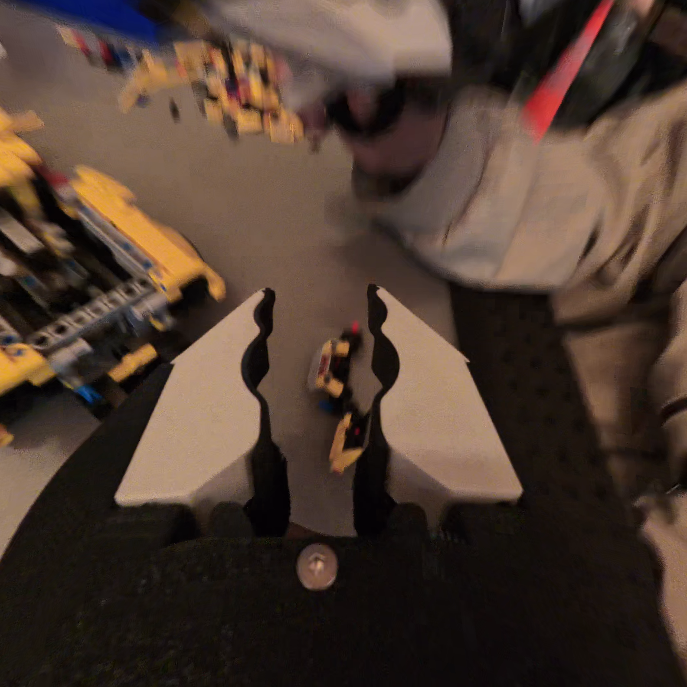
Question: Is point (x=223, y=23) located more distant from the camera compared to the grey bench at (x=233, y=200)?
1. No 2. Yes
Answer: 1. No

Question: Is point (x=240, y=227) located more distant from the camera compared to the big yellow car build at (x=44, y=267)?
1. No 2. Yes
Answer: 2. Yes

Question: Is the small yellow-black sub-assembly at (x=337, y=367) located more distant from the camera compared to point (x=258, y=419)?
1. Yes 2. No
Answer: 1. Yes

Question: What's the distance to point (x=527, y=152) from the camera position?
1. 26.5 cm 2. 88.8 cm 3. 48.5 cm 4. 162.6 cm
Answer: 1. 26.5 cm

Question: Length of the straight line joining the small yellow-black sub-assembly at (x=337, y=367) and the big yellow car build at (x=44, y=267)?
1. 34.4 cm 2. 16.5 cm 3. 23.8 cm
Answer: 2. 16.5 cm

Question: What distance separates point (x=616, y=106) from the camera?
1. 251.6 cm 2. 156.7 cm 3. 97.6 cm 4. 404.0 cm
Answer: 1. 251.6 cm

